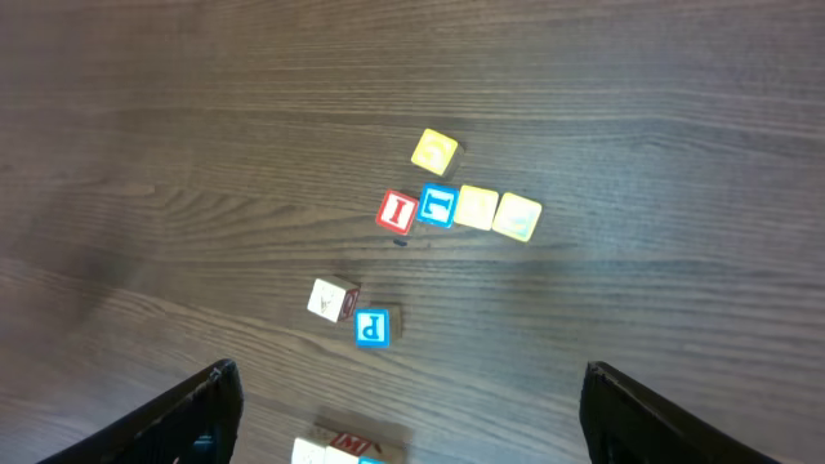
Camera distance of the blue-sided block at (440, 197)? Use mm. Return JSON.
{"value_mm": 330}
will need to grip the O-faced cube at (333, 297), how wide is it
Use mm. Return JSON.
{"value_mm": 37}
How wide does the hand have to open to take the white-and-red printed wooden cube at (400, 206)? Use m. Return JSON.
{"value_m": 0.028}
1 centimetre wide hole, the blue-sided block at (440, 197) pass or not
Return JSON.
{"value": false}
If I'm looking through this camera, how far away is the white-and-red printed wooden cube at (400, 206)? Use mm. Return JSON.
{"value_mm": 340}
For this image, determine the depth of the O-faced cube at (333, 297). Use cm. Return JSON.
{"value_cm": 35.6}
